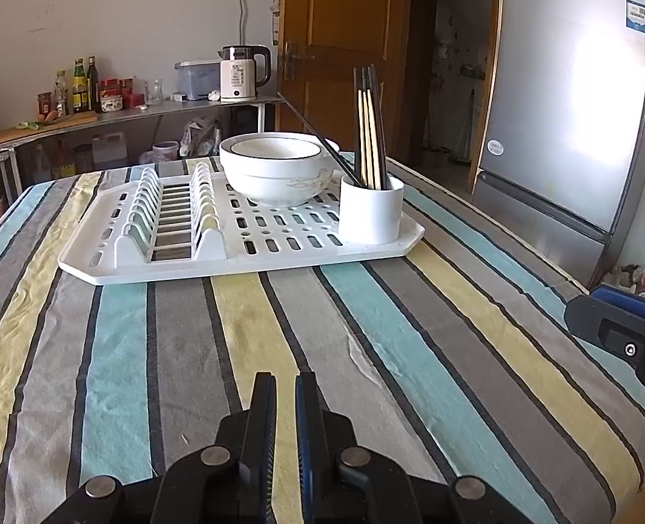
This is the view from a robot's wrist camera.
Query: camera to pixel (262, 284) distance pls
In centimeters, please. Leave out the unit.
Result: 33.1
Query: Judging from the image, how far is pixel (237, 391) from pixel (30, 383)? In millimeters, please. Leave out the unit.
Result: 155
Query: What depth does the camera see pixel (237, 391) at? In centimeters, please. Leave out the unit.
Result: 22.3
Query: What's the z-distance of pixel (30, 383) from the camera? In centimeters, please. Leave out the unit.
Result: 19.4
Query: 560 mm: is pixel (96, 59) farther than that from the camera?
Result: yes
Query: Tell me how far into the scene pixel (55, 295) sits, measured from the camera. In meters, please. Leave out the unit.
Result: 0.283
